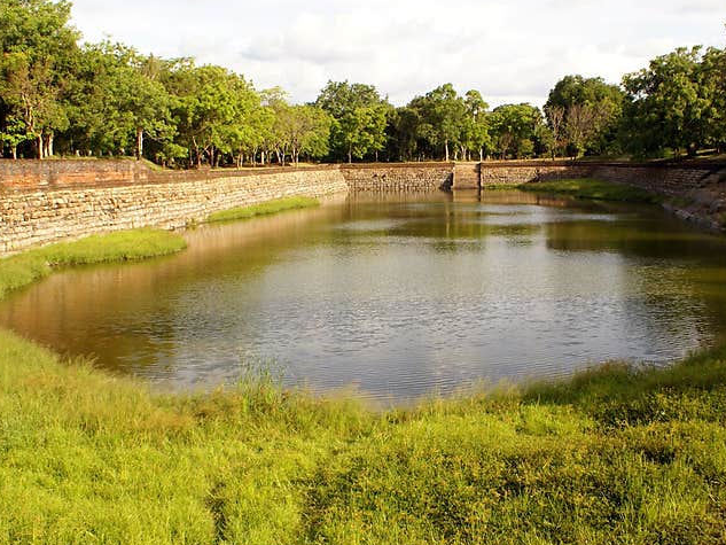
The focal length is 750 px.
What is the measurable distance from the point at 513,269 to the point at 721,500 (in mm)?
21409

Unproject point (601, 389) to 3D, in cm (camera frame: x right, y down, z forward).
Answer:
(357, 175, 1102)

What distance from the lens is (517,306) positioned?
812 inches

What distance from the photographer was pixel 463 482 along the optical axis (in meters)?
7.54

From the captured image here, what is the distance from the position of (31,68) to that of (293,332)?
3000 centimetres

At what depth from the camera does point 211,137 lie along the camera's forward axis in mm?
64678

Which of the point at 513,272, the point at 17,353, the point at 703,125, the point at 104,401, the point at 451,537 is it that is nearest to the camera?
the point at 451,537

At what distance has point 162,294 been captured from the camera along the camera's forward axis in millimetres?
22865

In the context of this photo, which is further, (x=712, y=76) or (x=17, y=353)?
(x=712, y=76)

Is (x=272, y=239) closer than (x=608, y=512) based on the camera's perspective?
No

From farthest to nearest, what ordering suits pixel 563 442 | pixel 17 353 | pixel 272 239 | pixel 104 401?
pixel 272 239
pixel 17 353
pixel 104 401
pixel 563 442

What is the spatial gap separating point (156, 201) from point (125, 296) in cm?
1955

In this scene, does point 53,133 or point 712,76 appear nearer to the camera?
point 53,133

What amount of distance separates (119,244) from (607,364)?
23.6 metres

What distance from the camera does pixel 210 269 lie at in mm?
27947

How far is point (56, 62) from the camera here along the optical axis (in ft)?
137

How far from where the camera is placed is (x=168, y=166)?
6772 centimetres

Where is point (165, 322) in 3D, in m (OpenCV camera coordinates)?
(-4.92, 1.27, 18.99)

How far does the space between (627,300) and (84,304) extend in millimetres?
15362

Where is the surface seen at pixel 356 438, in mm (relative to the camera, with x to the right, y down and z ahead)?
(-87, 2126, 9523)

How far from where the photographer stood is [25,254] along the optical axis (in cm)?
2759

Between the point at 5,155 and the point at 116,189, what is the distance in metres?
12.1

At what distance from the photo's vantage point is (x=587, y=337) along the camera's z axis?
55.3 ft
